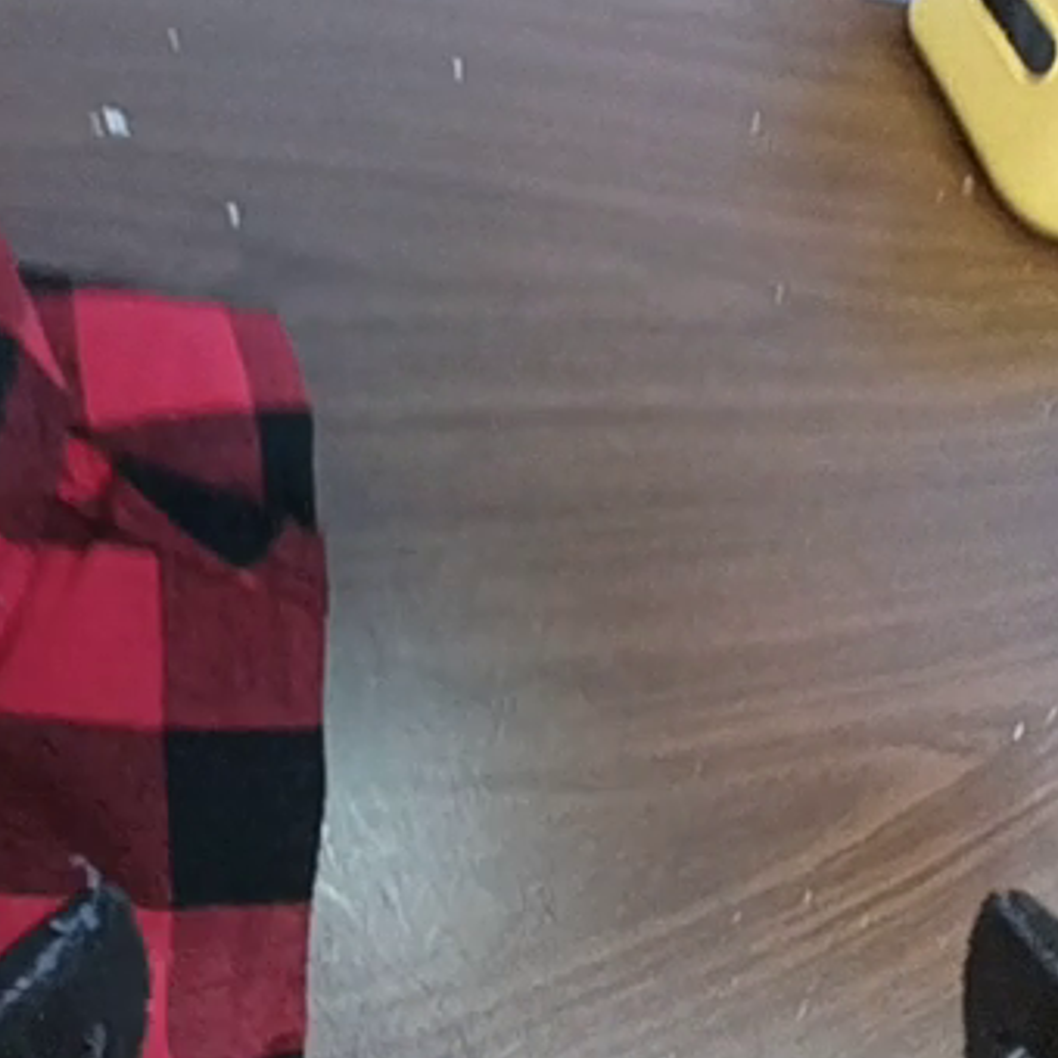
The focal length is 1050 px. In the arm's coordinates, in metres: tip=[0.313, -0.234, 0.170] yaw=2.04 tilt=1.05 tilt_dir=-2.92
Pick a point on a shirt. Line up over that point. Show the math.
Shirt: pixel (1, 651)
Where the gripper would land: (310, 985)
Gap right in the image ≈ -0.072 m
Gap up in the image ≈ 0.053 m
Image right, in the arm's axes = (cos(yaw), sin(yaw)) = (cos(2.04), sin(2.04)) = (-0.452, 0.892)
Image up, in the arm's axes = (-sin(yaw), cos(yaw)) = (-0.892, -0.452)
Move = gap right × image right + gap up × image up = -0.072 × (-0.452, 0.892) + 0.053 × (-0.892, -0.452) = (-0.015, -0.088) m
Target = tip + move = (0.313, -0.234) + (-0.015, -0.088) = (0.298, -0.322) m
Distance to move = √((-0.015)² + (-0.088)²) = 0.089 m
Lined up already (within 0.02 m)? 0.089 ≥ 0.02, so no
